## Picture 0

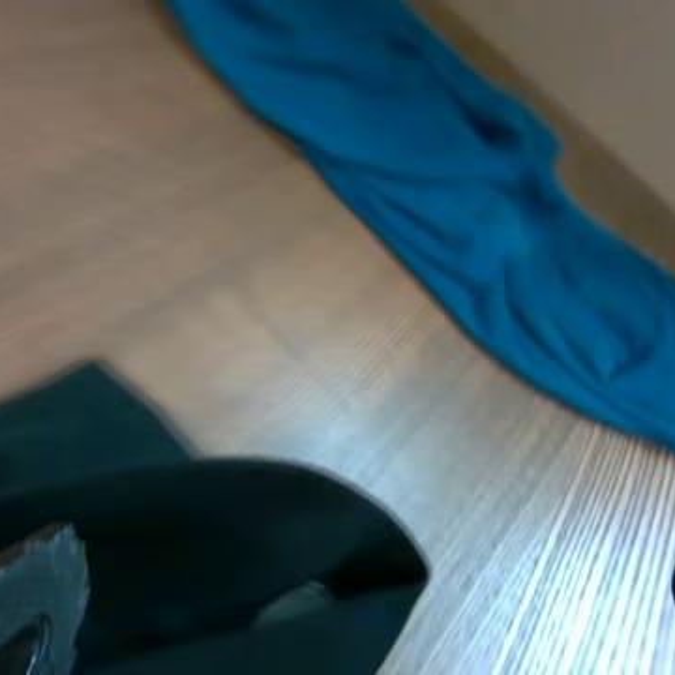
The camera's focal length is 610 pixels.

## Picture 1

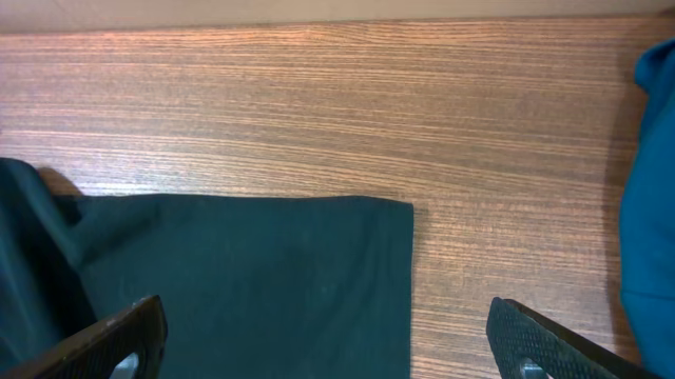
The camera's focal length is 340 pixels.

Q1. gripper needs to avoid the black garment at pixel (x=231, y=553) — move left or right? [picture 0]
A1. right

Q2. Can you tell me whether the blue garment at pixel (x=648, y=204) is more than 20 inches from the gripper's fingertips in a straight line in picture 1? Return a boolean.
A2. false

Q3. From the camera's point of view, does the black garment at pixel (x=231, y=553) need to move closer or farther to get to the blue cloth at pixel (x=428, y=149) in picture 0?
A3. farther

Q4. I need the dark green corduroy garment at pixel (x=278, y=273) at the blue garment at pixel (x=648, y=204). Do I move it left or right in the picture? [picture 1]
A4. right

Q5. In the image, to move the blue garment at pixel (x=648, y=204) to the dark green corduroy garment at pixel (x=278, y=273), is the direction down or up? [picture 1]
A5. down

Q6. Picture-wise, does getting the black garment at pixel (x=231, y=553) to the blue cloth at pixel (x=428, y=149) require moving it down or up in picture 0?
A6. up

